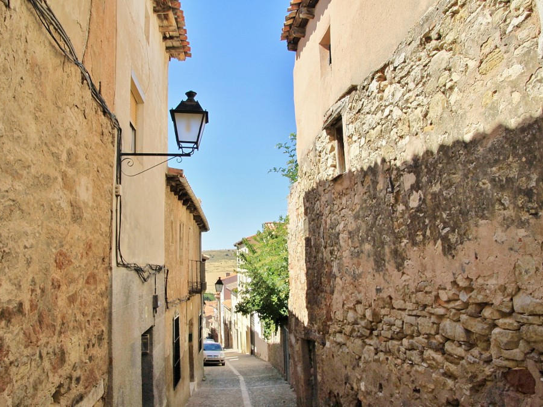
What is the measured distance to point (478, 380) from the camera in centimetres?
365

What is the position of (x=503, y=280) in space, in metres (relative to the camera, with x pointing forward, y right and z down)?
(3.35, 1.58, 0.53)

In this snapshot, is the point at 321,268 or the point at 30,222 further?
the point at 321,268

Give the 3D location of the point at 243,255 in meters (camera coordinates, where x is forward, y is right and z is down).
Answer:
(17.72, -1.03, 1.90)

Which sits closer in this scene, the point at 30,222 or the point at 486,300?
the point at 30,222

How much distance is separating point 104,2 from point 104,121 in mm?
1120

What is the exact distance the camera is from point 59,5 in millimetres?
3312

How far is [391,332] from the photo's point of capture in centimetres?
508

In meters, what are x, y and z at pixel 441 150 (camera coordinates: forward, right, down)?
(4.10, 1.42, -0.44)

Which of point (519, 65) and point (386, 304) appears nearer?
point (519, 65)

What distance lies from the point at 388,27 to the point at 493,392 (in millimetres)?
3643

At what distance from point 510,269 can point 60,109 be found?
3.20 m

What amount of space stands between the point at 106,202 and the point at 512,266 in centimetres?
336

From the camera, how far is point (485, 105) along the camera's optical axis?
3544 millimetres

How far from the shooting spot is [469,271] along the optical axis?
372 cm

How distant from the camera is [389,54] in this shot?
5.15m

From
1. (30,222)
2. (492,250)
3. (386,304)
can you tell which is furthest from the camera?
(386,304)

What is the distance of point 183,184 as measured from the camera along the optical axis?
9.96 m

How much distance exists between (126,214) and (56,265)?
206 centimetres

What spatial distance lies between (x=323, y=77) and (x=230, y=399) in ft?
27.8

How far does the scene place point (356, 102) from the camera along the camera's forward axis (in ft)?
19.6

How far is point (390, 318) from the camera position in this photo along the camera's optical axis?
200 inches

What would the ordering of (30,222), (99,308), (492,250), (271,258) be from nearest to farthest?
1. (30,222)
2. (492,250)
3. (99,308)
4. (271,258)
